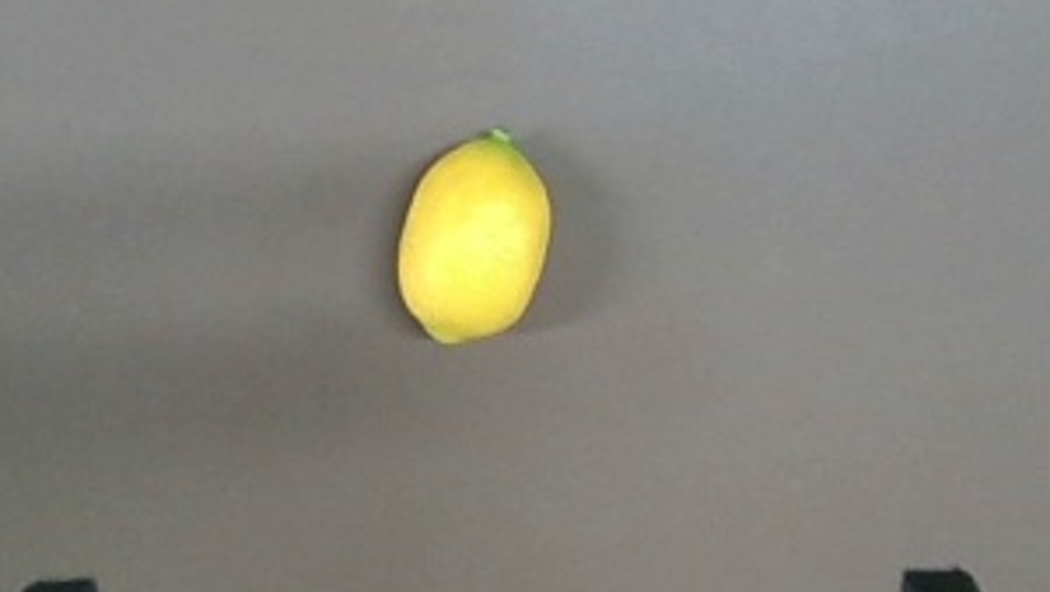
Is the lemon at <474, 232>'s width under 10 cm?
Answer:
yep
